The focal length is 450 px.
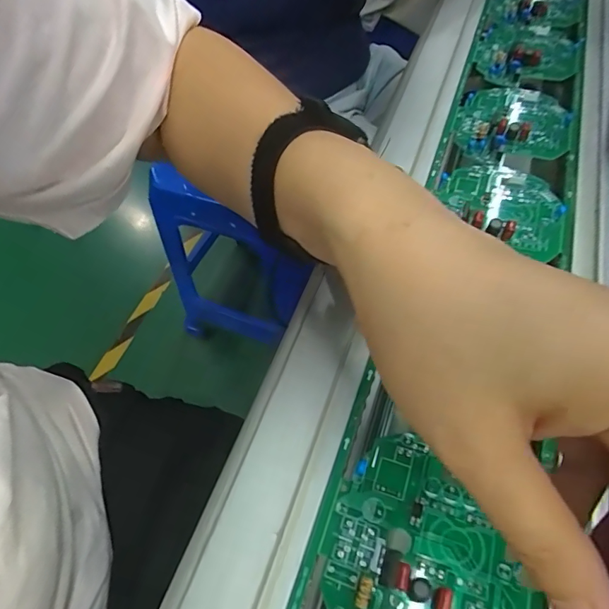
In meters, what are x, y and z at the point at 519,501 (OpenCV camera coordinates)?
(0.055, 0.050, 0.114)

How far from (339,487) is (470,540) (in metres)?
0.06

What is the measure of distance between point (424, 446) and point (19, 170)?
0.24 metres

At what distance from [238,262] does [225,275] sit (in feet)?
0.31

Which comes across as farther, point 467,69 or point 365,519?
point 467,69

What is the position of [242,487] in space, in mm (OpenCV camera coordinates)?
(-28, 83, 202)

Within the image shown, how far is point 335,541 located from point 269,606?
0.123ft

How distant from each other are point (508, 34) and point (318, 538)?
47.0cm

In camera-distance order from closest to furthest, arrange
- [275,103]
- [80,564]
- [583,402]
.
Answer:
1. [583,402]
2. [275,103]
3. [80,564]

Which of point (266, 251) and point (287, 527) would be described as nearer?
point (287, 527)

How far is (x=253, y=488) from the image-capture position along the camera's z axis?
0.663 ft

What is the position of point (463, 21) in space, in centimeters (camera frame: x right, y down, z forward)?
(17.1, -30.5, 48.1)

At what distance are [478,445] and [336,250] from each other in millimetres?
71

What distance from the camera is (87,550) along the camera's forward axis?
0.30 m

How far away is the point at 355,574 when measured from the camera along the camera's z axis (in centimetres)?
19.0

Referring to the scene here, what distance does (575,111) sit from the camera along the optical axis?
348 millimetres

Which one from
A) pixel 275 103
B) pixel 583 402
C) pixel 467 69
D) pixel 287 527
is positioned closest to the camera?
pixel 583 402

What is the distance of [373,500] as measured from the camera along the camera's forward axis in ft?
0.68

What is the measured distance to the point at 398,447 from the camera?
0.22 metres

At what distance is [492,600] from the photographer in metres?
0.18

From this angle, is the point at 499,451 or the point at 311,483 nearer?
the point at 499,451

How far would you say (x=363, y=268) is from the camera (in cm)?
13.8

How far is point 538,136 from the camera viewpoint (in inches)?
13.42
